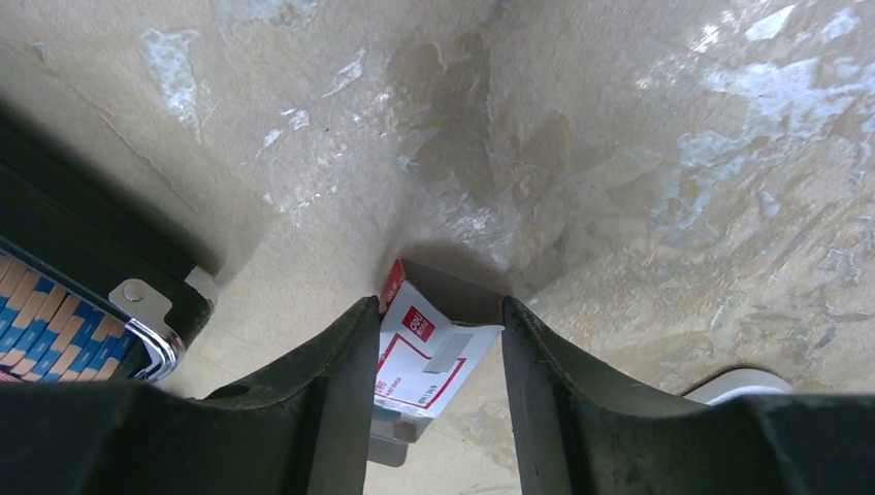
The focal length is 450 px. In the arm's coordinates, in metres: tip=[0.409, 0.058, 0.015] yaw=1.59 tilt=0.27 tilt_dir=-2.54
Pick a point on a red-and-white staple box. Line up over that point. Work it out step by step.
Red-and-white staple box: at (427, 356)
Going straight down, the gripper lands at: (440, 332)
Error right in the picture ≈ -0.004 m
Error up in the picture ≈ -0.007 m
Picture right, in the arm's axes = (cos(yaw), sin(yaw)) = (cos(1.59), sin(1.59)) = (-0.019, 1.000)
Picture up, in the arm's axes = (-sin(yaw), cos(yaw)) = (-1.000, -0.019)
Move = error right × picture right + error up × picture up = -0.004 × (-0.019, 1.000) + (-0.007) × (-1.000, -0.019) = (0.007, -0.004) m
New position = tip + move = (0.409, 0.058) + (0.007, -0.004) = (0.416, 0.054) m
Length of the move = √(0.007² + (-0.004)²) = 0.008 m
Lined up already (within 0.02 m)? 0.008 < 0.02, so yes
